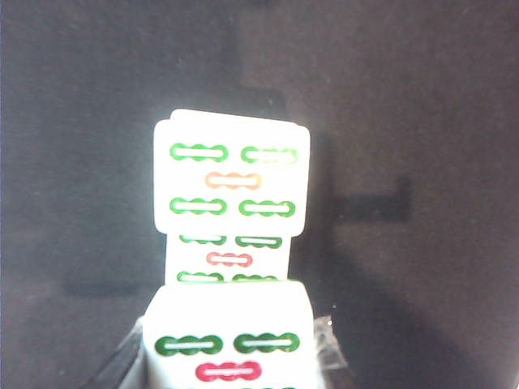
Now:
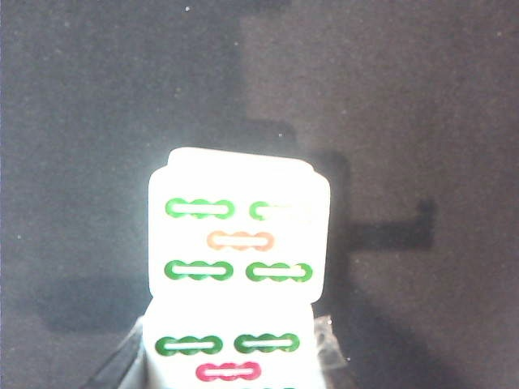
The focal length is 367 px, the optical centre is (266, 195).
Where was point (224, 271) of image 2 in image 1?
[220, 207]
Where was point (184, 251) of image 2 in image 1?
[186, 189]
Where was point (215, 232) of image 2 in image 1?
[212, 173]
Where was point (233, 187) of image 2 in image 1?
[227, 133]
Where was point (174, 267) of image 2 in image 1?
[178, 203]
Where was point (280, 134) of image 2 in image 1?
[270, 101]
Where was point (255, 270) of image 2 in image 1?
[246, 206]
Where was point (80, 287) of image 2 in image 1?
[92, 239]
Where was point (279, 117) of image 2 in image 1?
[270, 85]
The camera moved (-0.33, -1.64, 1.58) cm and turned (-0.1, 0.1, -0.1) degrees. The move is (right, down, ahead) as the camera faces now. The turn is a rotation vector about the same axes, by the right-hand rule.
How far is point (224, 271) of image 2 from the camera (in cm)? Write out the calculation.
In image 1: (220, 207)
Lens distortion: small
Corrected for the turn = (220, 207) rotated by (0.1, -0.1, 0.1) degrees = (219, 206)
Shift in y = 206 - 271 = -65 px
Pixels from centre = 206 - 195 = 11 px
Depth = (focal length · move down - pixels from centre · move ahead) / shift = (367 · (-1.64) - 11 · 1.58) / (-65) = (-601.88 - 17.38) / (-65) = -619.26 / (-65) = 9.5 cm
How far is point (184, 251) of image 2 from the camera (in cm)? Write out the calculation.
In image 1: (186, 189)
Lens distortion: small
Corrected for the turn = (186, 189) rotated by (0.1, -0.1, 0.1) degrees = (185, 188)
Shift in y = 188 - 251 = -63 px
Pixels from centre = 188 - 195 = -7 px
Depth = (focal length · move down - pixels from centre · move ahead) / shift = (367 · (-1.64) - (-7) · 1.58) / (-63) = (-601.88 - (-11.06)) / (-63) = -590.82 / (-63) = 9.4 cm
